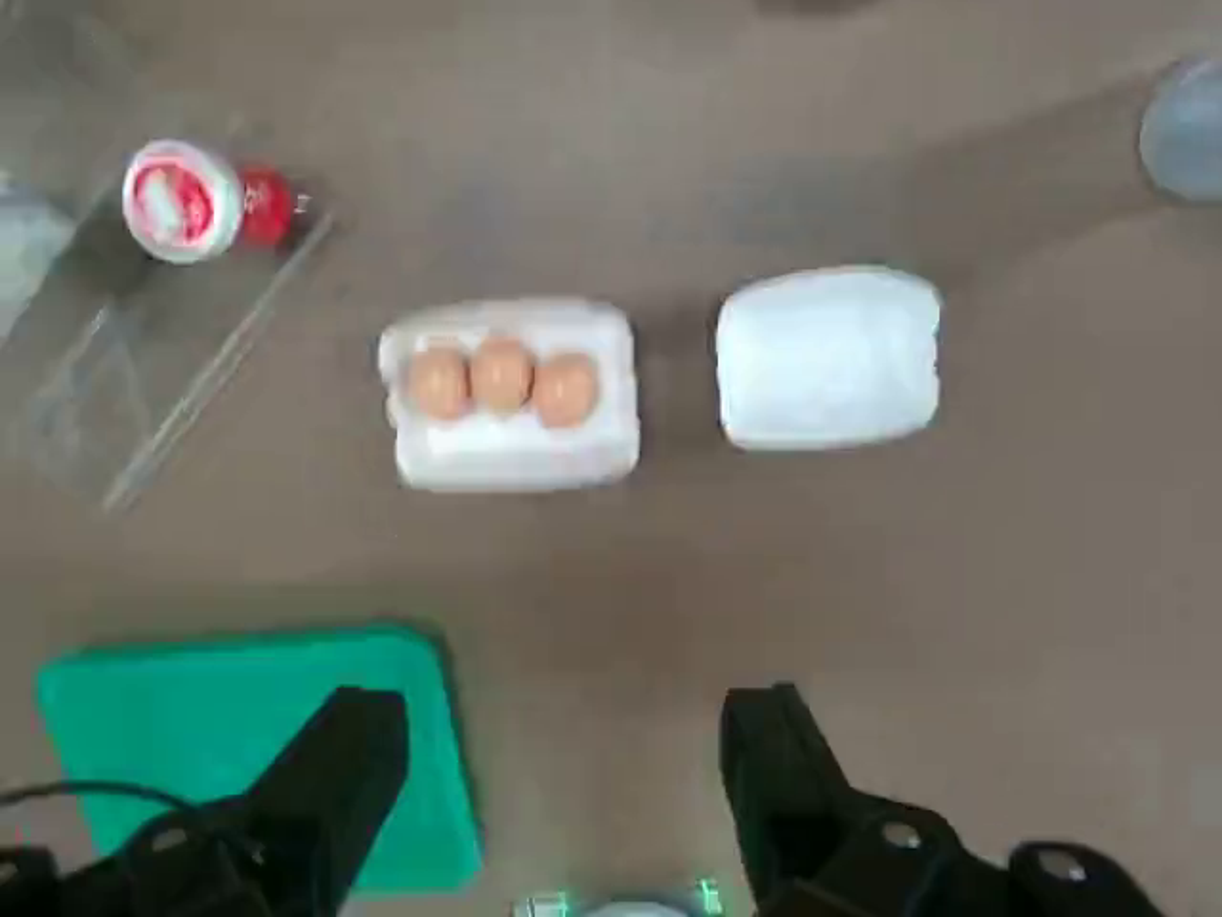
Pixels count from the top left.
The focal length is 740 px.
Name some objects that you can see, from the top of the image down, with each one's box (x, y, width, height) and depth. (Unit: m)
1. clear plastic container: [0, 0, 332, 512], 0.527 m
2. white egg carton: [716, 266, 225, 185], 0.495 m
3. white egg carton: [376, 298, 264, 195], 0.531 m
4. brown egg: [472, 336, 63, 79], 0.498 m
5. brown egg: [407, 346, 65, 74], 0.499 m
6. brown egg: [531, 353, 69, 75], 0.500 m
7. green cutting board: [38, 627, 443, 267], 0.626 m

